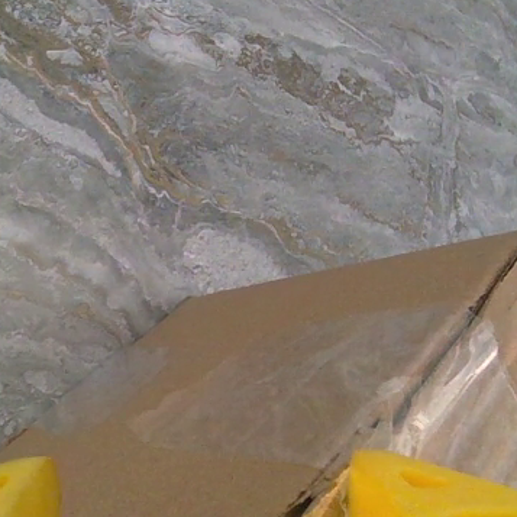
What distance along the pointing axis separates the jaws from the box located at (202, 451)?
approximately 0.027m
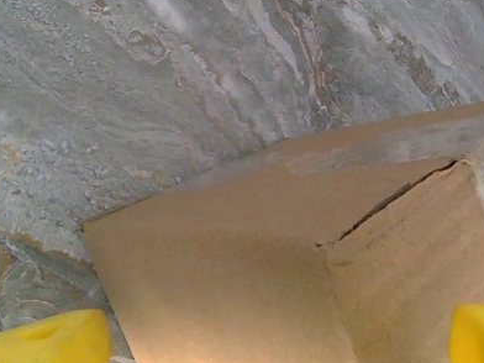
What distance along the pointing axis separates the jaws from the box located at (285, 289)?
approximately 0.010m
